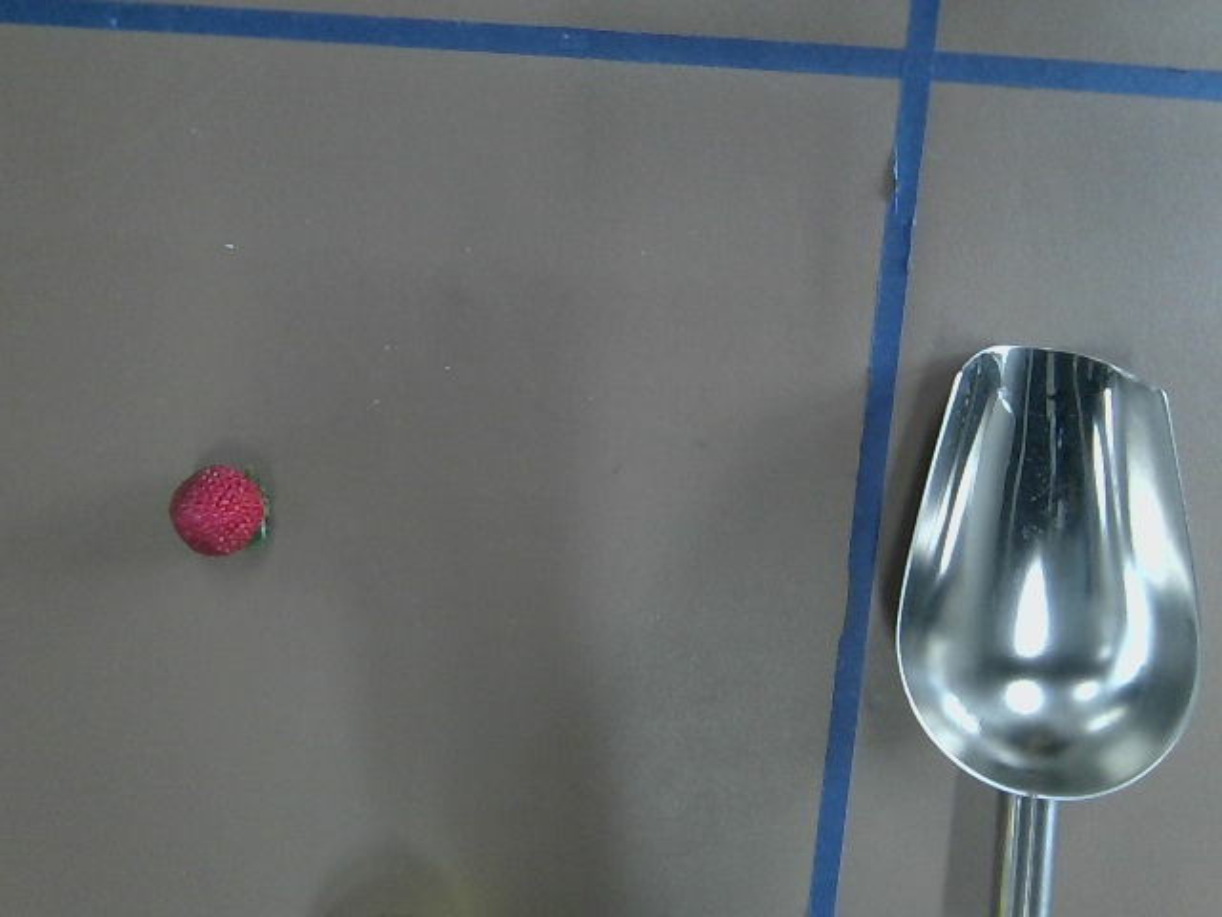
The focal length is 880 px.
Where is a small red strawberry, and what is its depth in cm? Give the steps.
Position in the image: (218, 507)
Edge pixels: (199, 470), (238, 549)
Size in the image = sqrt((238 - 199)**2 + (549 - 470)**2) = 88 px
Real size ~ 3.1 cm
Distance from the camera = focal length * real size / size in the image = 880 * 3.1 / 88 = 31.0 cm
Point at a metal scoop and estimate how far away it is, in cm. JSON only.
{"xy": [1045, 635], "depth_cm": 30.0}
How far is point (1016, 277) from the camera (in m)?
0.309
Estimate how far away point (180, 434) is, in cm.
32.9
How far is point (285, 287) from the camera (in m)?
0.321
